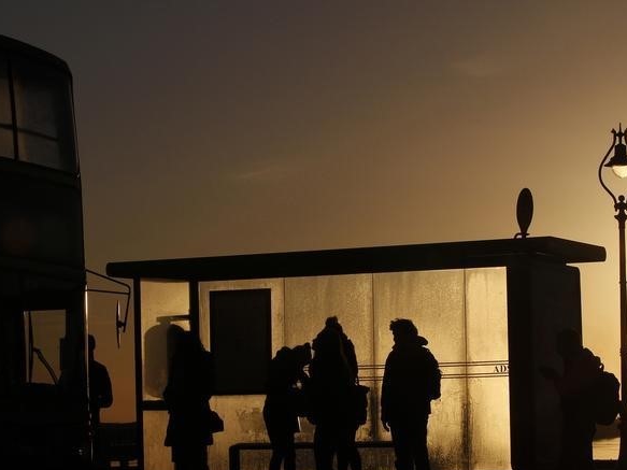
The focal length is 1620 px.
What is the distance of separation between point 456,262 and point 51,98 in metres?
7.33

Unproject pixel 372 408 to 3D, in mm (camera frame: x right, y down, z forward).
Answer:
(778, 2277, 21344)

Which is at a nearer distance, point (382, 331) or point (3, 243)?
point (3, 243)

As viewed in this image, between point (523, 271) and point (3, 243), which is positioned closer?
point (3, 243)

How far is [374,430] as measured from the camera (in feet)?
69.6

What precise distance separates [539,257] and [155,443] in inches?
227

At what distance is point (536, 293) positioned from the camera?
1966cm

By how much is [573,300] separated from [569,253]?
0.91 metres

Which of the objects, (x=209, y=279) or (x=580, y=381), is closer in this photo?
(x=580, y=381)

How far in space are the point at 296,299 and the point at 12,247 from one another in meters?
8.20

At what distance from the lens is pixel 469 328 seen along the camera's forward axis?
67.8 feet

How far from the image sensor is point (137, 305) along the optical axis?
21630 mm

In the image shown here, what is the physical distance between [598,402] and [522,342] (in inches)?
155

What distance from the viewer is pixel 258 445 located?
2119 centimetres

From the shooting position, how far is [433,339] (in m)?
20.9

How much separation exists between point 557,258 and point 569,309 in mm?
661

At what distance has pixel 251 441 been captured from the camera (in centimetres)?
2179

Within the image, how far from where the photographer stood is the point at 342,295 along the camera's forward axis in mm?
21510

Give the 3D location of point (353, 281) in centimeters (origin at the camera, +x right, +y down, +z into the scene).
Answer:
(53, 61, 2151)

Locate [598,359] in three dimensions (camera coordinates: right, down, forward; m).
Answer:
(2.80, 1.22, 15.89)

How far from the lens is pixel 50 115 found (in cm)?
1456
